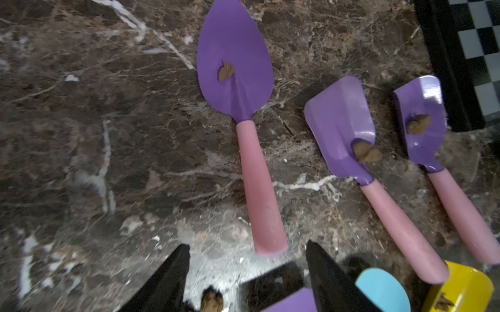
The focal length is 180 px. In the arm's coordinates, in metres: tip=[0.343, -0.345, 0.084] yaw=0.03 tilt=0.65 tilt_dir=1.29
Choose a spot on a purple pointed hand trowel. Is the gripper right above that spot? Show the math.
Purple pointed hand trowel: pixel (237, 90)
Spot straight below the gripper: (229, 222)
Offset right in the image ≈ 0.005 m
Offset up in the image ≈ 0.115 m
Image right, in the arm's axes = (cos(yaw), sin(yaw)) = (cos(0.03), sin(0.03)) = (1.000, 0.030)
Image up, in the arm's axes = (-sin(yaw), cos(yaw)) = (-0.030, 1.000)
Move = offset right × image right + offset up × image up = 0.005 × (1.000, 0.030) + 0.115 × (-0.030, 1.000) = (0.002, 0.115) m
Goal = tip + move = (0.343, -0.345) + (0.002, 0.115) = (0.345, -0.230) m
Distance to move = √(0.002² + 0.115²) = 0.115 m
Lined up (within 0.02 m)? 0.115 ≥ 0.02, so no
